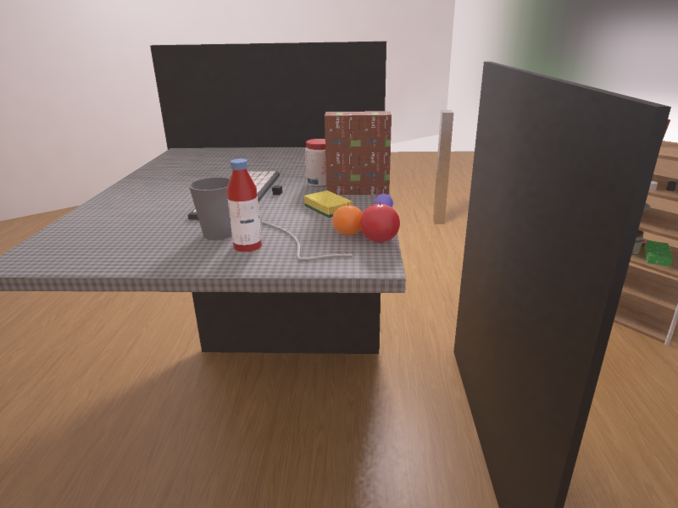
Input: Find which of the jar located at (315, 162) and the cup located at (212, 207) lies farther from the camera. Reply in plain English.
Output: Given the jar located at (315, 162) and the cup located at (212, 207), the farther one from the lens is the jar.
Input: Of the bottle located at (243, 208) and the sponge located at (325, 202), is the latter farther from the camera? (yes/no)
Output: Yes
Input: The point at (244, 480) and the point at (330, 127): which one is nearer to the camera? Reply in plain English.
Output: Checking the point at (244, 480) against the point at (330, 127), the one with less depth is the point at (330, 127).
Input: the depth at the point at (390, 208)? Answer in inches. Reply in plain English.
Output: In this image, the depth of the point at (390, 208) is roughly 36.4 inches.
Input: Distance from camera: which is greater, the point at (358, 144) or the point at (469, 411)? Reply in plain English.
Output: Ranking the point at (358, 144) and the point at (469, 411) by depth, the farther comes out as the point at (469, 411).
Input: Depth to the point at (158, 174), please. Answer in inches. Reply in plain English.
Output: The point at (158, 174) appears at a camera distance of 56.2 inches.
